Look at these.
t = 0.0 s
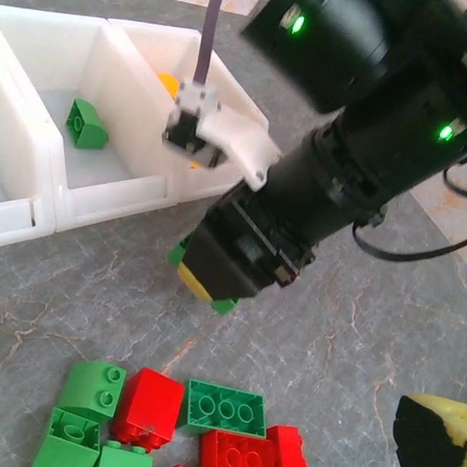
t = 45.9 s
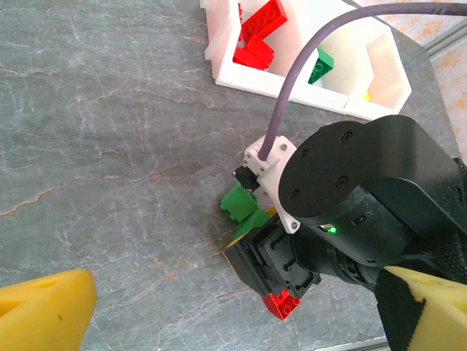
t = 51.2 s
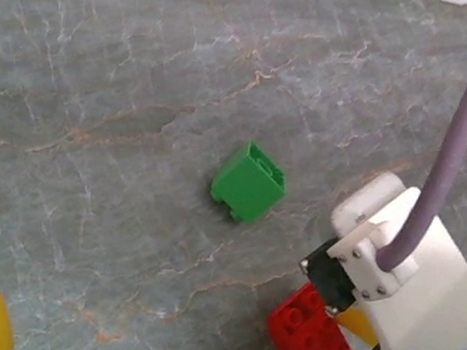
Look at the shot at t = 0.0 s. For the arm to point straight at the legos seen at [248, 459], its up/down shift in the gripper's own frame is 18cm down.
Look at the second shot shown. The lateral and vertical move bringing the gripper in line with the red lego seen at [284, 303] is 6cm right and 19cm down.
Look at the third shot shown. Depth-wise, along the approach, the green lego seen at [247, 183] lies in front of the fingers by 19cm.
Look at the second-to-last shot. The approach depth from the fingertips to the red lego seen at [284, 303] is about 15cm.
